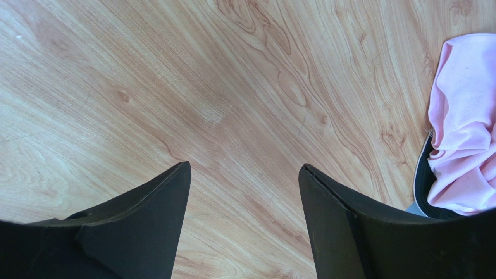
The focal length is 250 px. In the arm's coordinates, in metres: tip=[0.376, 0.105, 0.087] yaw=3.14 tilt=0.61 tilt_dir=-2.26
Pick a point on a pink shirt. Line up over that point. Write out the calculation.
Pink shirt: pixel (465, 128)
Going straight down, the gripper lands at: (209, 127)
Offset right in the image ≈ 0.310 m
Offset up in the image ≈ -0.041 m
Image right, in the arm's axes = (cos(yaw), sin(yaw)) = (cos(3.14), sin(3.14)) = (-1.000, 0.002)
Image up, in the arm's axes = (-sin(yaw), cos(yaw)) = (-0.002, -1.000)
Move = offset right * image right + offset up * image up = 0.310 * (-1.000, 0.002) + (-0.041) * (-0.002, -1.000) = (-0.310, 0.042) m
New position = tip + move = (0.376, 0.105) + (-0.310, 0.042) = (0.066, 0.147) m
Distance to move = sqrt((-0.310)^2 + 0.042^2) = 0.313 m
Lined up before moving (within 0.02 m)? 0.313 >= 0.02, so no
